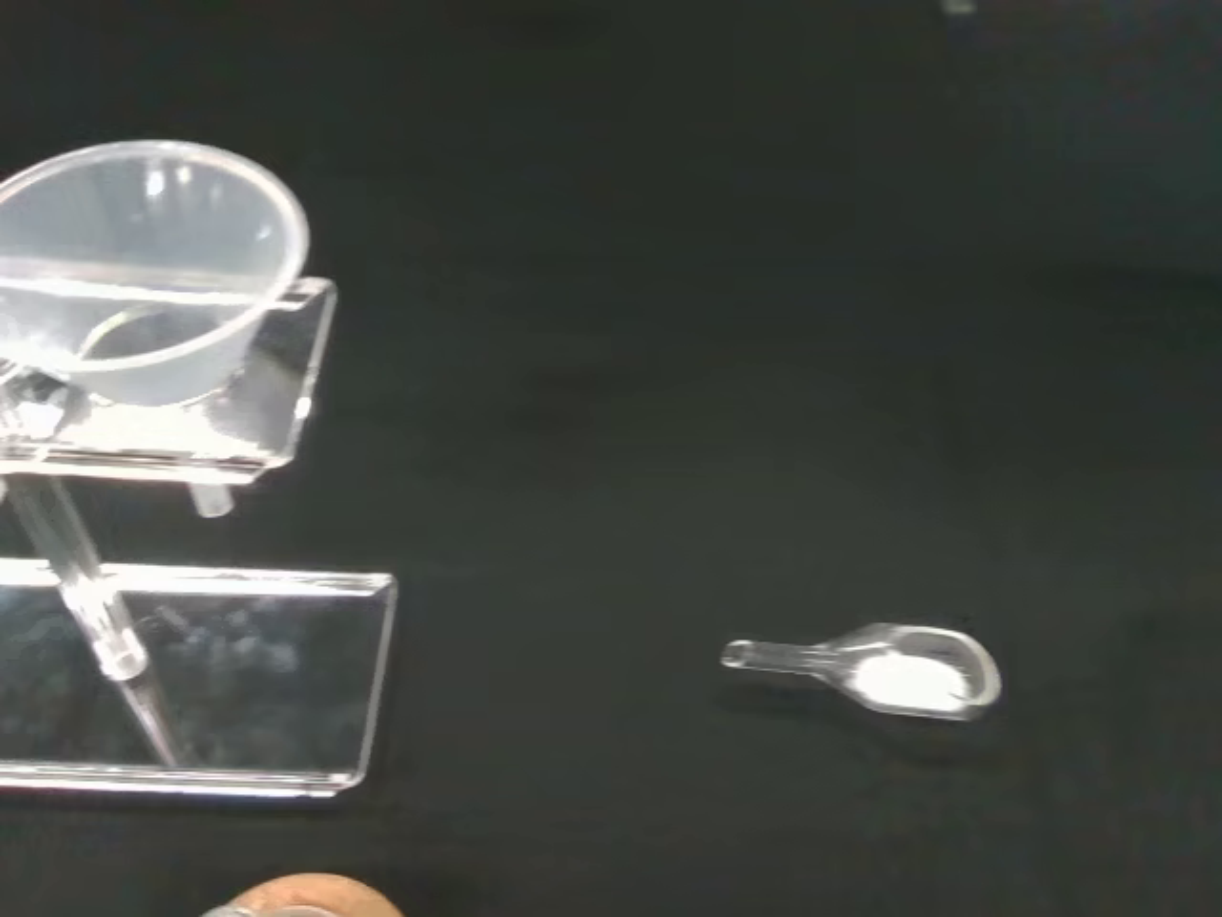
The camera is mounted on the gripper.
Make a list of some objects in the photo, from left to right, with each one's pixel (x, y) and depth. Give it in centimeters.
- clear acrylic stand: [121, 677], 45.6 cm
- clear plastic cup: [132, 272], 34.2 cm
- clear plastic scoop: [890, 669], 47.0 cm

